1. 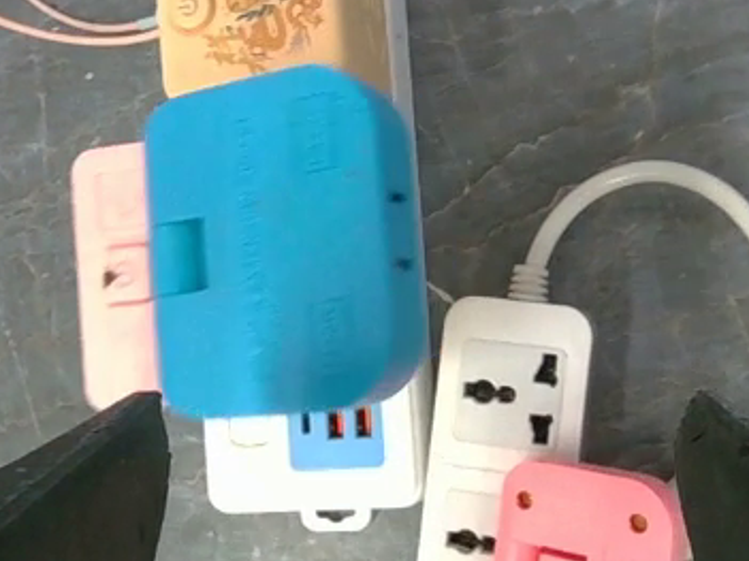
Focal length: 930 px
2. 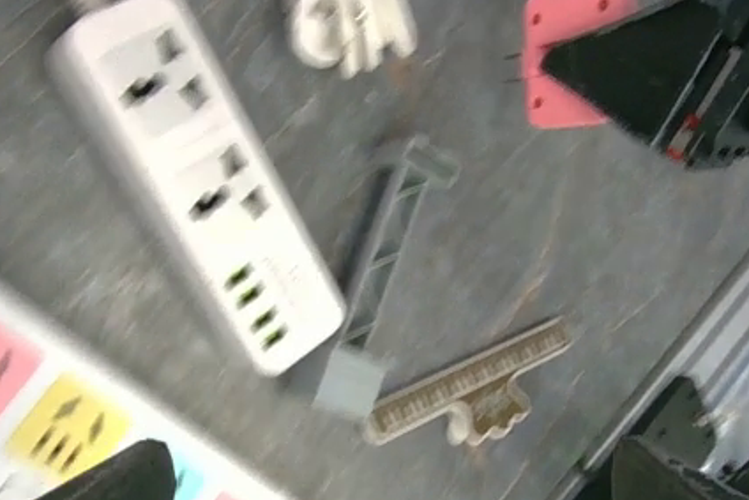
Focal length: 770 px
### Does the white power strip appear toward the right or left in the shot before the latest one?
Right

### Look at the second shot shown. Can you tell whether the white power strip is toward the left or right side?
Left

